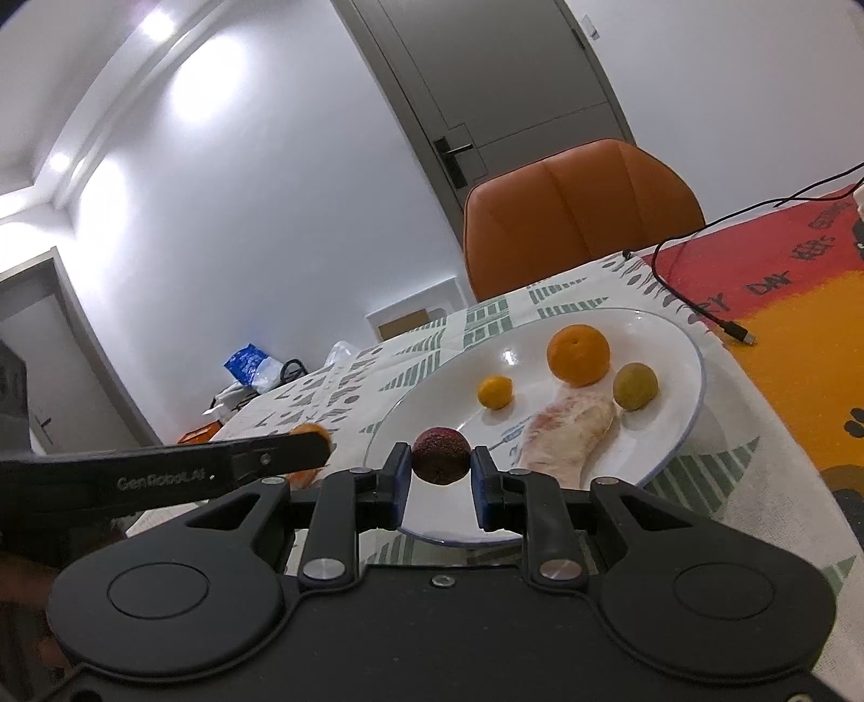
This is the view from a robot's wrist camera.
If someone at the camera is told to take the rightmost of the two, which do they pick, the small yellow-orange fruit located at [494, 392] or the green fruit located at [635, 386]?
the green fruit
Dragging the mouse pointer from the dark red round fruit located at [441, 455] to the green fruit located at [635, 386] in this image, which way would it move, right or left?
right
Suppose the planner mirrors the frame horizontally. Which side, right or left, holds the peeled pinkish segment?
left
